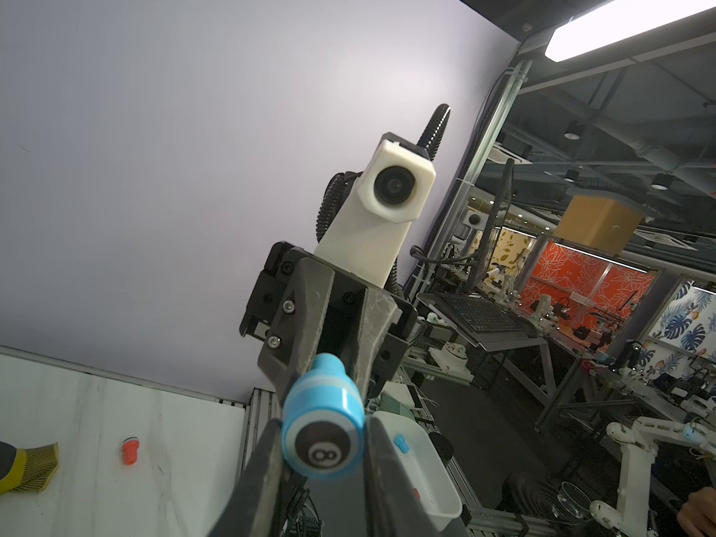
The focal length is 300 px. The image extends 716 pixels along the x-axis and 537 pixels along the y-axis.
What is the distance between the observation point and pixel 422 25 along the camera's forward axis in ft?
1.993

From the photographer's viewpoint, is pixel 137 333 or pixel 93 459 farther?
pixel 137 333

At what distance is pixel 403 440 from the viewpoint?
0.824m

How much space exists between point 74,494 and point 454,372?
1.221 metres

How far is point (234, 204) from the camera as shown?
62.6 centimetres

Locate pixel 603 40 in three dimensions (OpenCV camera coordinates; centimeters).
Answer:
(36.4, -32.0, 48.9)

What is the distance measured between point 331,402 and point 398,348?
111mm

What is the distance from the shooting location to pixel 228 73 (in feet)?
1.807

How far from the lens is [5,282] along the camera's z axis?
0.562 m

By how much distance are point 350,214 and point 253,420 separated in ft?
2.207

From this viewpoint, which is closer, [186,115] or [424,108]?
[186,115]

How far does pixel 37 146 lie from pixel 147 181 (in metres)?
0.196

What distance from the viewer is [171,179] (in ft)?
1.908

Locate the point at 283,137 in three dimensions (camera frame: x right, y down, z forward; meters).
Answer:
(-0.156, -0.254, 0.609)

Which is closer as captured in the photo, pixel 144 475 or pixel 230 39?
pixel 144 475

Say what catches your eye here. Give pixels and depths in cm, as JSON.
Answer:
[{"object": "stamp cap", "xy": [324, 432], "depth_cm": 9.1}]

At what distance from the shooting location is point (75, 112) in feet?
1.668

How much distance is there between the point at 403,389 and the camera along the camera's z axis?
1.036 meters
